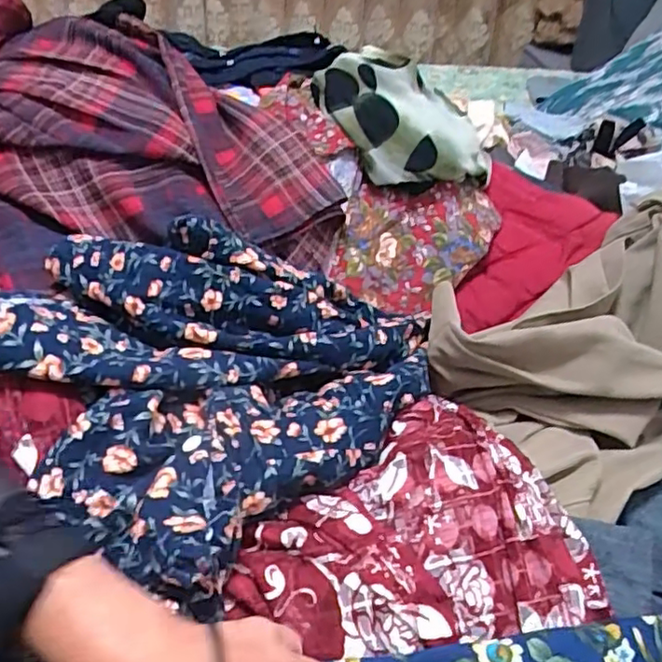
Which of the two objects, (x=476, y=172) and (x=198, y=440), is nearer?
(x=198, y=440)

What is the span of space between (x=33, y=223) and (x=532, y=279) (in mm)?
483

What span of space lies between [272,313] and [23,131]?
0.283 m

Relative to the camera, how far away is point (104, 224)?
59.1cm

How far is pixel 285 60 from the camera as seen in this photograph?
741mm

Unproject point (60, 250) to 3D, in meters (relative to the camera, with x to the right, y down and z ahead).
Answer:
(-0.221, -0.066, 0.525)

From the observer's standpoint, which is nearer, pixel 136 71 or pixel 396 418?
pixel 396 418

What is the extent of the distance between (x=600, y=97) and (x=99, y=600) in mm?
1297

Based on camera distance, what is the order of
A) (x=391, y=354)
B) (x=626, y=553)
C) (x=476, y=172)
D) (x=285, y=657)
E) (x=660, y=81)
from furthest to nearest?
(x=660, y=81) → (x=476, y=172) → (x=391, y=354) → (x=626, y=553) → (x=285, y=657)

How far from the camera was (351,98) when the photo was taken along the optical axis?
0.629 meters

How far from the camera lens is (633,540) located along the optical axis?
445 mm

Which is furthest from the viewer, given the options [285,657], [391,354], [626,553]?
[391,354]

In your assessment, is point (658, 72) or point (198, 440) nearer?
point (198, 440)

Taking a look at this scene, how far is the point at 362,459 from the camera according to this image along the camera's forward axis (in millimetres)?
450

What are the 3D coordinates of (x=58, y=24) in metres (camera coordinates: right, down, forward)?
(-0.271, -0.305, 0.640)

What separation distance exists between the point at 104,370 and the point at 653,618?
15.74 inches

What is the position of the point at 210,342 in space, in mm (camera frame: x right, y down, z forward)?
(-91, 9, 485)

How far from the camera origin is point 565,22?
2044 mm

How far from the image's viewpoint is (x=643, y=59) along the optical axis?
1.289 metres

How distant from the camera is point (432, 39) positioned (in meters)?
2.070

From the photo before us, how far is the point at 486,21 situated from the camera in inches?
80.17

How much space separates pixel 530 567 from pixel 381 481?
4.46 inches

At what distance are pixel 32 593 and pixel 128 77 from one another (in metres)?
0.494
